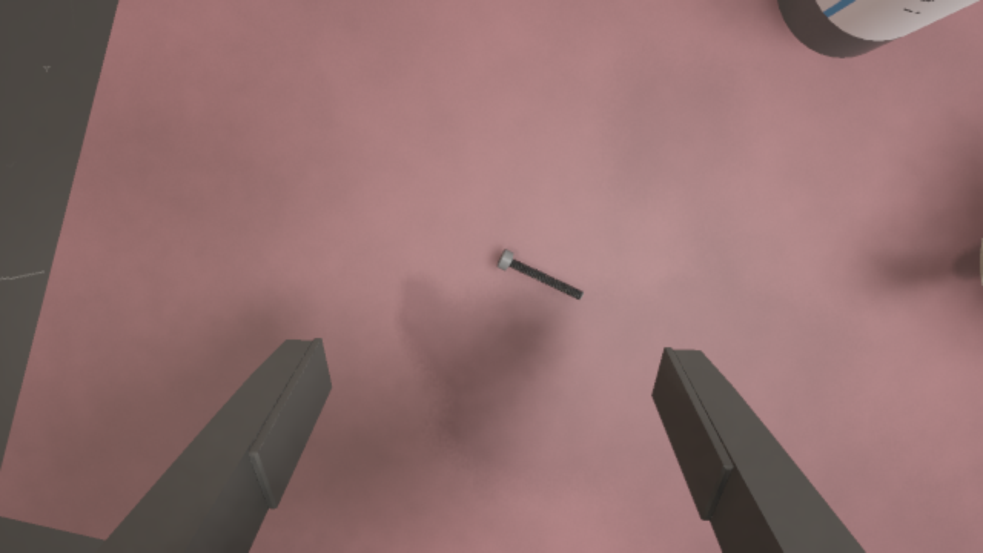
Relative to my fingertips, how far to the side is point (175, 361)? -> left 11.5cm
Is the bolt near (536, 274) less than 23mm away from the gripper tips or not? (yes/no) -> no
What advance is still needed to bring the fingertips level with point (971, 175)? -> 9.0cm
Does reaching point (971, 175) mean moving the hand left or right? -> right
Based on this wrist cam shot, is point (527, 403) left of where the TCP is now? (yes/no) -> no
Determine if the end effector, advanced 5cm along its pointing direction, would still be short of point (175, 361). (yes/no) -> no
